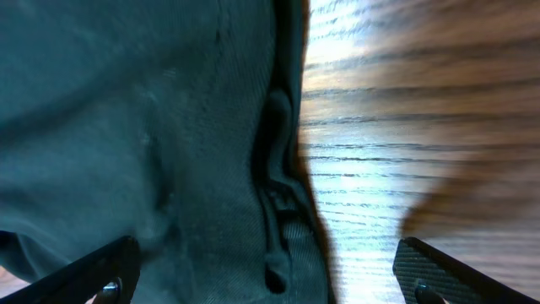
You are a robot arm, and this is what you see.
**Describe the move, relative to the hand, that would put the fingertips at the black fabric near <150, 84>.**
4.2 cm to the left, 5.2 cm up and 2.8 cm forward.

